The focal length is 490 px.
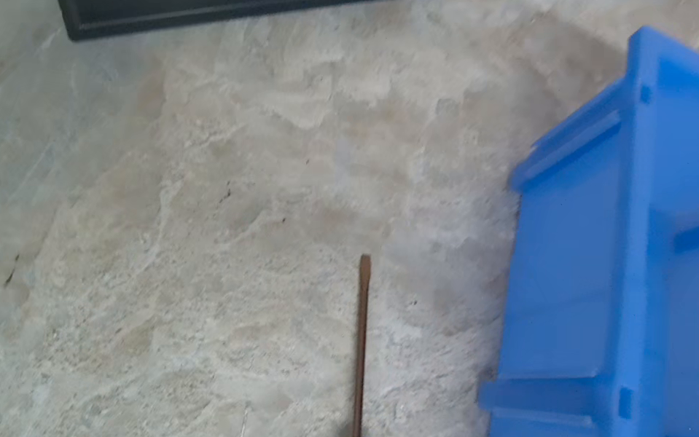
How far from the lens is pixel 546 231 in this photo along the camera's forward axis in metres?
0.276

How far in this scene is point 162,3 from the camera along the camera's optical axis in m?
0.285

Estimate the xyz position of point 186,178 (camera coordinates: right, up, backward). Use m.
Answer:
(-0.088, 0.020, -0.275)

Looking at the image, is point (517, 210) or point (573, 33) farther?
point (573, 33)

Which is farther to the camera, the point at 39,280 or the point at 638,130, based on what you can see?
the point at 39,280

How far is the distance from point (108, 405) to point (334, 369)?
0.110 meters

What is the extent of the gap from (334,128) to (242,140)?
0.183 ft

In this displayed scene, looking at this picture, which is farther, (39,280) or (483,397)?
(483,397)

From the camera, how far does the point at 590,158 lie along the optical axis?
0.254 meters

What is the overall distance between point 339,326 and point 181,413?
89mm

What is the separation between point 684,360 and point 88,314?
0.358 meters

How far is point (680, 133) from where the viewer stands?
0.284 m

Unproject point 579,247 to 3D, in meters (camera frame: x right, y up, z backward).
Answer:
(0.116, -0.014, -0.238)

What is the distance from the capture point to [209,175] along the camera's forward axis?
0.279 metres

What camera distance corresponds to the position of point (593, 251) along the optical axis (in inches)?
8.95

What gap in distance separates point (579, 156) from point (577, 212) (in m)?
0.033

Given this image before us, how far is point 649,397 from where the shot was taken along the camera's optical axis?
0.310 metres

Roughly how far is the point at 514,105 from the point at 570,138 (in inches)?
3.43

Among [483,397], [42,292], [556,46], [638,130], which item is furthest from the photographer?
[556,46]

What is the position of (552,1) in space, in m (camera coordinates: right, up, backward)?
(0.160, 0.159, -0.378)

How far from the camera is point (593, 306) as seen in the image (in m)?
0.215

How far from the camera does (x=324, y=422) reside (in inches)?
10.19

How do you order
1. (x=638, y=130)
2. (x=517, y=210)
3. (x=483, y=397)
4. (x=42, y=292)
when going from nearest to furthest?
(x=638, y=130) < (x=42, y=292) < (x=483, y=397) < (x=517, y=210)
